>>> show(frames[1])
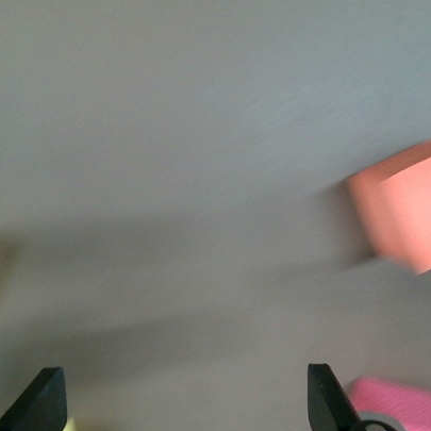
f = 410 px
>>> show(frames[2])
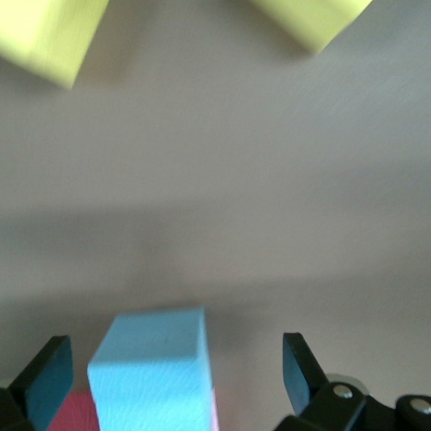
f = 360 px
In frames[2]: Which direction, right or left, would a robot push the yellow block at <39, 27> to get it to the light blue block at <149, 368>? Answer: right
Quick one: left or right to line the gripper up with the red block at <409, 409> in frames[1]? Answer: right
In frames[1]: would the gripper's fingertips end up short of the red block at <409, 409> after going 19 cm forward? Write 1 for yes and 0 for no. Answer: 0
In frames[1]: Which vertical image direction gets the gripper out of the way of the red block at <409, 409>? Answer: up
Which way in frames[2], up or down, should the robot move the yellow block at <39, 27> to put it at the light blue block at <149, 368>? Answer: down
